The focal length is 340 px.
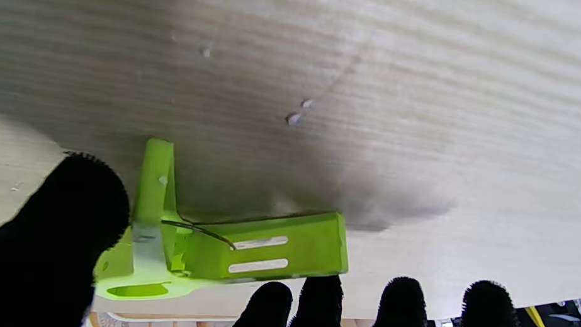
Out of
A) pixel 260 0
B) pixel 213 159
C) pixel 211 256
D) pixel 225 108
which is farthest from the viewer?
pixel 211 256

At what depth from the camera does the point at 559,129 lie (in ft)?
0.35

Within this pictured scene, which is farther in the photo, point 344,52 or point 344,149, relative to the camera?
point 344,149

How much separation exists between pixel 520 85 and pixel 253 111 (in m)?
0.07

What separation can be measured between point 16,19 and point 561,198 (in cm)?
19.0

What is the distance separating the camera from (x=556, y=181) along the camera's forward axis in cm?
13.5

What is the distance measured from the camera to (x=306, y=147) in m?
0.11

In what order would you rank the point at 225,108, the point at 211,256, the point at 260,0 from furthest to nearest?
the point at 211,256 → the point at 225,108 → the point at 260,0

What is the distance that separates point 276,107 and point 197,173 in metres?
0.04

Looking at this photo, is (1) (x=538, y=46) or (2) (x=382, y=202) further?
(2) (x=382, y=202)

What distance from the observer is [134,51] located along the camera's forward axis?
7.4 cm

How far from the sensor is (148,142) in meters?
0.10

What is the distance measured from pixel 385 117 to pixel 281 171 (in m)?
0.04

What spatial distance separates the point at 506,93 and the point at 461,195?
6.1 centimetres

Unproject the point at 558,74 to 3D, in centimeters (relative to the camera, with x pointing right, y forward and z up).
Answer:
(6.2, 8.6, 2.1)

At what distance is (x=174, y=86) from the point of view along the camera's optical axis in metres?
0.08

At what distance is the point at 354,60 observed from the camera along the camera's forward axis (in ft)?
0.26

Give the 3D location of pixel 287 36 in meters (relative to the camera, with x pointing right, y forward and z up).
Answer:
(-0.001, 0.073, 0.026)

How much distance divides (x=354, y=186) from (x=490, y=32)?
0.07m

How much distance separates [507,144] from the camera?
112 mm

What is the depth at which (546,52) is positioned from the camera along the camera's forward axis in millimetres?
80

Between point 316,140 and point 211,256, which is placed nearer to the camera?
point 316,140

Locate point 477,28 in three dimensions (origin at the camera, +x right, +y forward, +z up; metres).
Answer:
(0.037, 0.074, 0.027)
